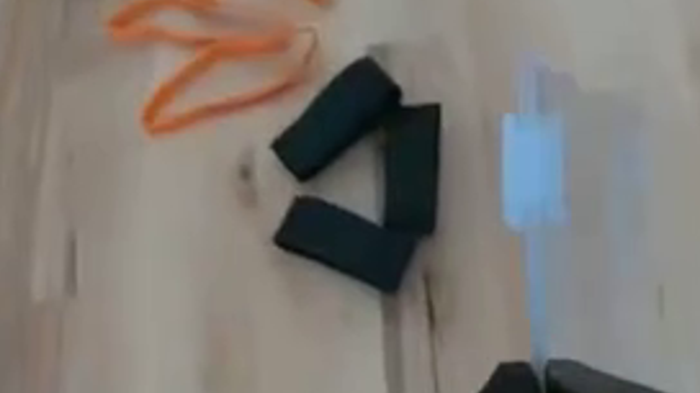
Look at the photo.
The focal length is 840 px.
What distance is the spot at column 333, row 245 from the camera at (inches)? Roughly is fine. 12
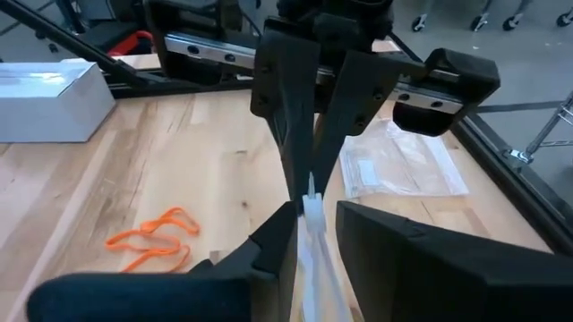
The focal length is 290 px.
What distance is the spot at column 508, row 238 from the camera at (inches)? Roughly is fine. 12
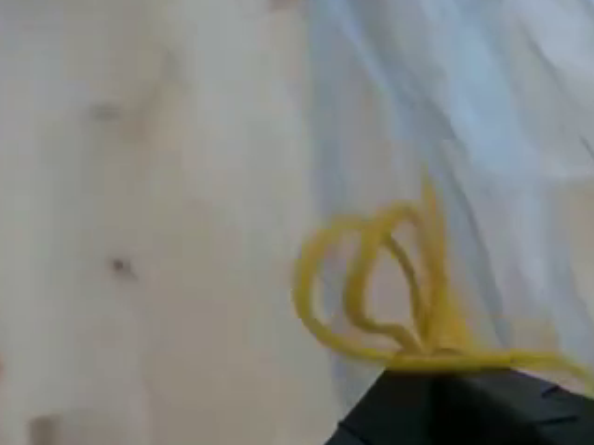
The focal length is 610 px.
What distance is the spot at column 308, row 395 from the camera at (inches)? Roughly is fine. 9
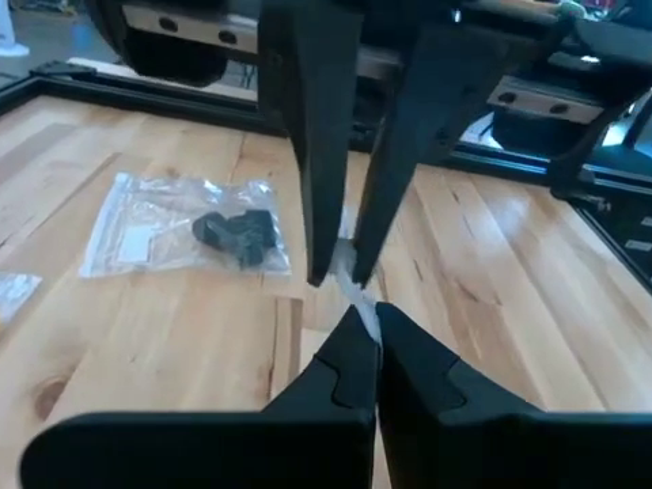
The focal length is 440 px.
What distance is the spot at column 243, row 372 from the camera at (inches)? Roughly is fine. 11
